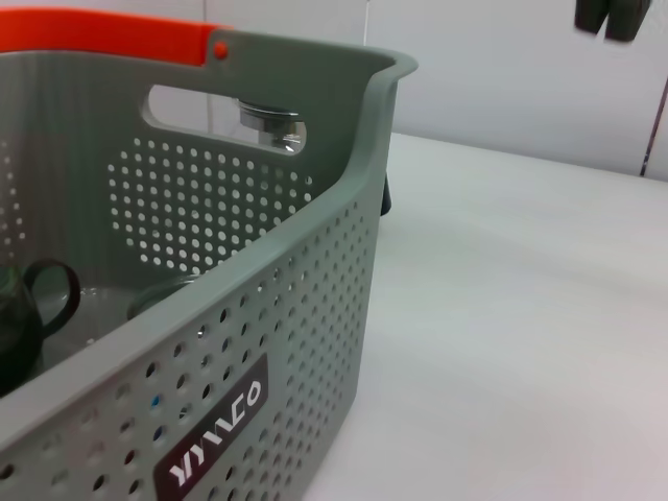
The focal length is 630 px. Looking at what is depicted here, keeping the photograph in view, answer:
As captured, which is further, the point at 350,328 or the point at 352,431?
the point at 352,431

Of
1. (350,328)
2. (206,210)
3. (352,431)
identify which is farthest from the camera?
(206,210)

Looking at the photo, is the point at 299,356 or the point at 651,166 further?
the point at 651,166

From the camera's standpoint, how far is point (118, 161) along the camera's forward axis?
413mm

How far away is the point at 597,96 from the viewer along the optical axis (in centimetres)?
80.4

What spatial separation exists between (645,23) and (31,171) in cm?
69.4

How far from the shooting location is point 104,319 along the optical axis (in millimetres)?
427

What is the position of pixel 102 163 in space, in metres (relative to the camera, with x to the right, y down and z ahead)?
(-0.145, -0.060, 0.416)

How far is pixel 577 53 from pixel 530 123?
101 mm

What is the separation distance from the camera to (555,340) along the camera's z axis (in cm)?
44.4

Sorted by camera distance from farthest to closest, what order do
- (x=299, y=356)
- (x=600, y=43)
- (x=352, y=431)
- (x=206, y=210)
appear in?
(x=600, y=43) → (x=206, y=210) → (x=352, y=431) → (x=299, y=356)

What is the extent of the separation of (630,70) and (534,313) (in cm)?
45.5

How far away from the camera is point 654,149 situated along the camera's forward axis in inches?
31.53

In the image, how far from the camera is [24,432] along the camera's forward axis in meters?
0.119

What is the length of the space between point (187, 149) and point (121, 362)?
0.903 feet

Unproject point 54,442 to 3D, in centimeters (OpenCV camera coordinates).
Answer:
(-5.8, 4.0, 13.7)

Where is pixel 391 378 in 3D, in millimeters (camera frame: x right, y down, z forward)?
(40, 77, 395)

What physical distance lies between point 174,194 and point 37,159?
8.9 cm

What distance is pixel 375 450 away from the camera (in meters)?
0.338

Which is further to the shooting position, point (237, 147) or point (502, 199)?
point (502, 199)

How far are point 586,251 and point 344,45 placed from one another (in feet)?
1.180

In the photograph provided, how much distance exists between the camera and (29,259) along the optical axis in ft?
1.382

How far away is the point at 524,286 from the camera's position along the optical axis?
20.24 inches
